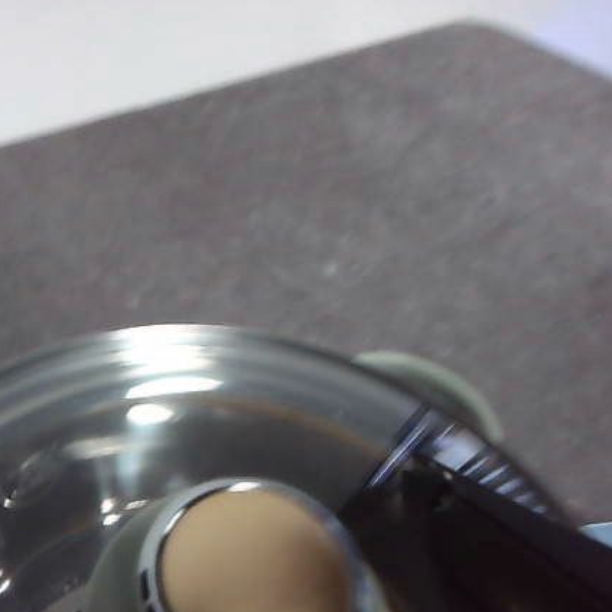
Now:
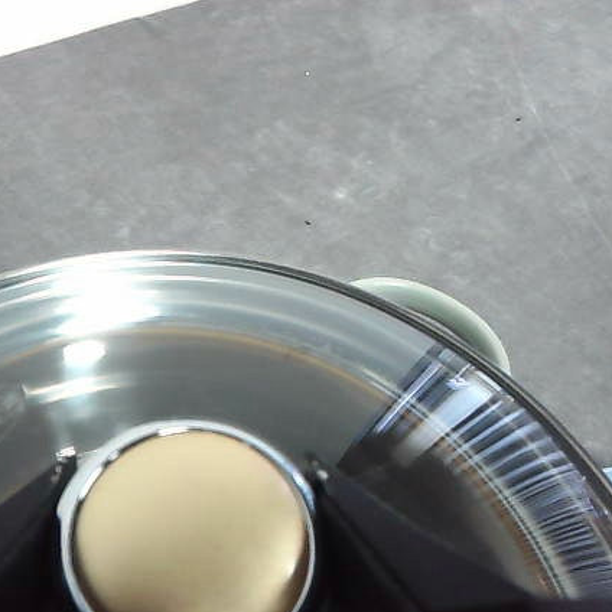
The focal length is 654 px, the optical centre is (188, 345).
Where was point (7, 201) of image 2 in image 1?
[24, 274]
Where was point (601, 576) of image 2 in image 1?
hidden
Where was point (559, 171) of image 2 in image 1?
[527, 250]
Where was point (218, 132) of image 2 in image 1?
[217, 212]
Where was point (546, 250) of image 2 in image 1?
[519, 322]
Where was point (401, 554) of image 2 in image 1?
on the gripper
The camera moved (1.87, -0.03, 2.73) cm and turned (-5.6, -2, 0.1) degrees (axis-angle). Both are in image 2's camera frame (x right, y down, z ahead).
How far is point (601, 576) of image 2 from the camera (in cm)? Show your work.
Match in image 1: hidden, so can't triangulate
Estimated depth ≈ 14.3 cm
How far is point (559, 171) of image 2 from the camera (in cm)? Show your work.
Match in image 1: (527, 250)
Lens distortion: small
Without the rotation = (527, 250) rotated by (5.6, 2, -0.1) degrees = (563, 180)
Parallax in y = 180 − 171 = 9 px, too small to triangulate
Estimated depth ≈ 48.1 cm
